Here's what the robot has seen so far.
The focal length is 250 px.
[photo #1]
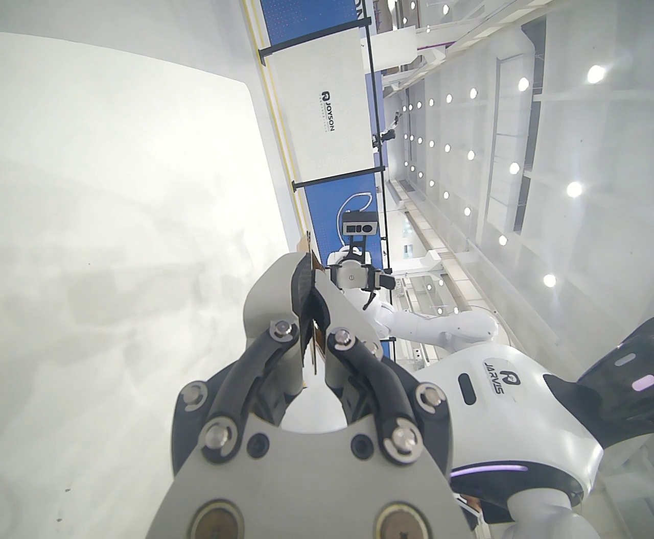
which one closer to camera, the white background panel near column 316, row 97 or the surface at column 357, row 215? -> The surface at column 357, row 215
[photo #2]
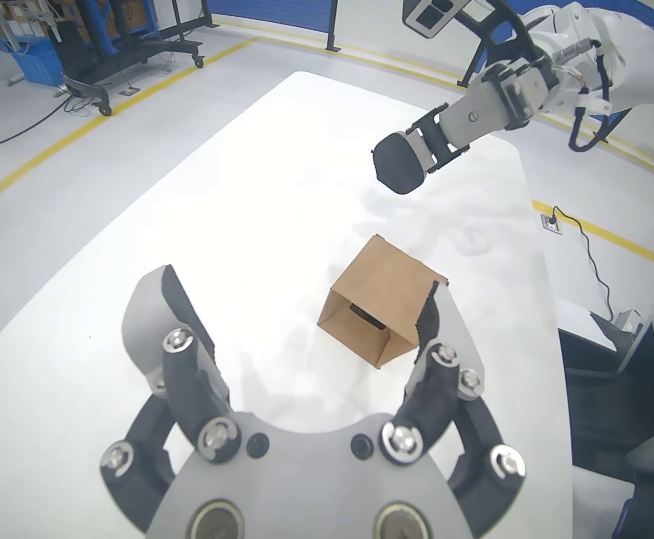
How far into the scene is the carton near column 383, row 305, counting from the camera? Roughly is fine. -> 0.2 m
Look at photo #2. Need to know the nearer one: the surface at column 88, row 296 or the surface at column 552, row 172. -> The surface at column 88, row 296
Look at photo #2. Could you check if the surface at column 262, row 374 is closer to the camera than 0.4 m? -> Yes
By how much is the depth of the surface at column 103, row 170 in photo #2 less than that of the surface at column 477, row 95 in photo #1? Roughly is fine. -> 3.7 m
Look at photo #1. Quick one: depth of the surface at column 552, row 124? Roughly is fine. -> 3.7 m
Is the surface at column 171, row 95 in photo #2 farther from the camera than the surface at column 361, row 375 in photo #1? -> Yes
